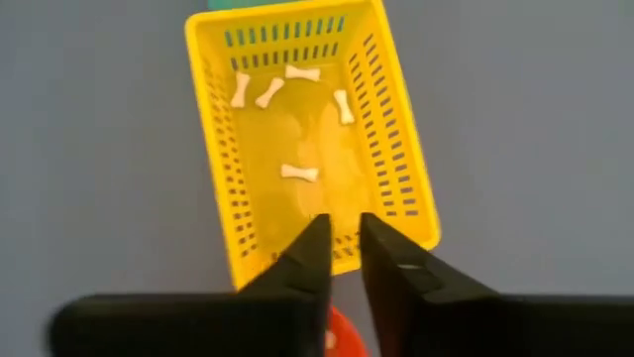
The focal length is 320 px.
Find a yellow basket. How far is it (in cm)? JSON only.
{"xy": [329, 35], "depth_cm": 21.0}
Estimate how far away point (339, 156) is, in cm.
23.0
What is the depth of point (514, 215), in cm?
24.1
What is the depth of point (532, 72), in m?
0.258
